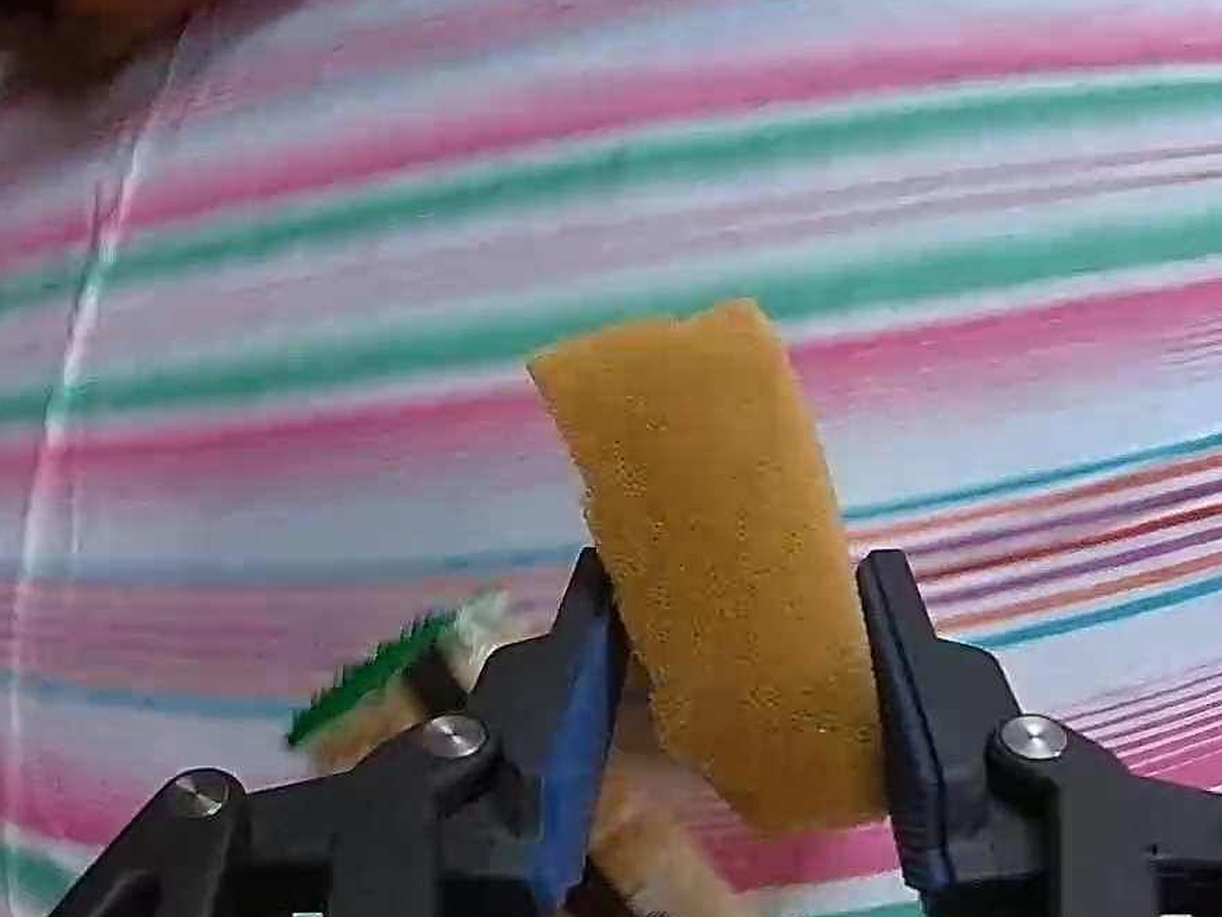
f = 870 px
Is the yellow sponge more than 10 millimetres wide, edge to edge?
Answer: Yes
